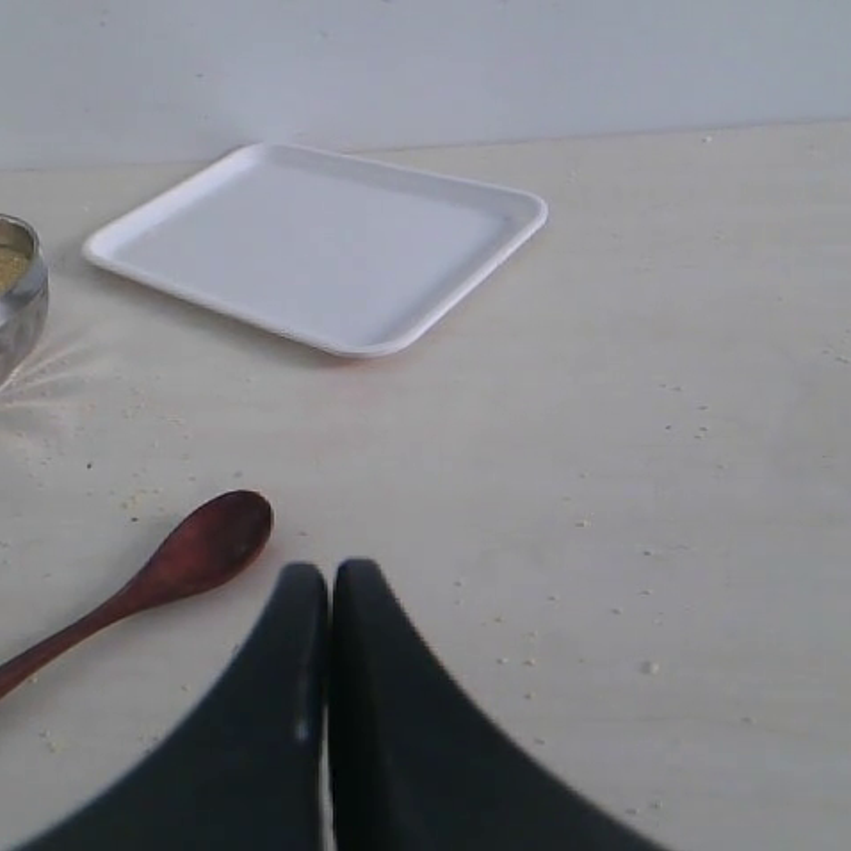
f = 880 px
**Question:** From the jaws, how far left or right is the white rectangular tray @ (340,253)? A rough figure will do.
**Answer:** To line the gripper up with the white rectangular tray, it needs to move 10 mm right.

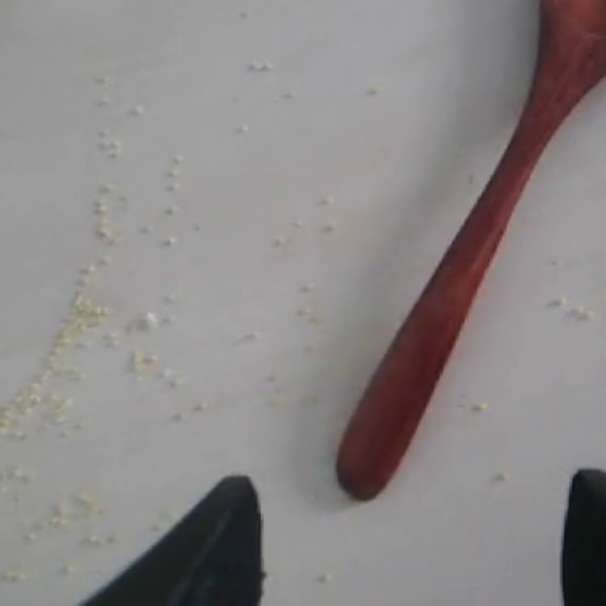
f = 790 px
**Question:** From the jaws, how far left or right is the wooden spoon? A rough figure will do.
**Answer:** To line the gripper up with the wooden spoon, it needs to move 51 mm right.

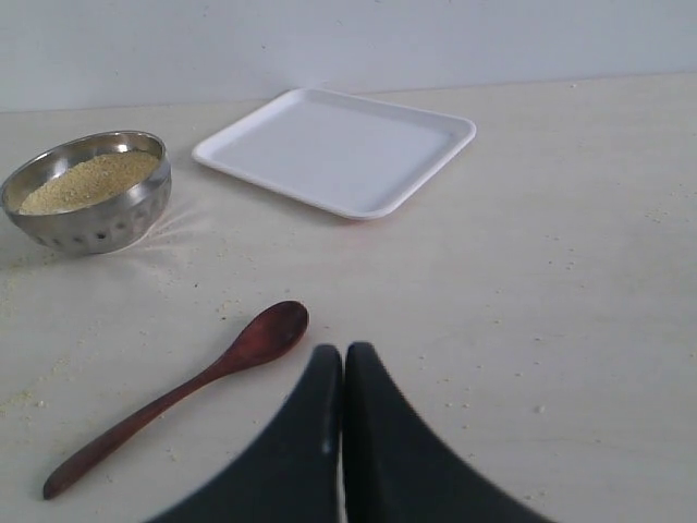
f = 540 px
**Question:** From the jaws, how far left or right is the dark reddish-brown wooden spoon? A rough figure will do.
**Answer:** To line the gripper up with the dark reddish-brown wooden spoon, it needs to move 42 mm left.

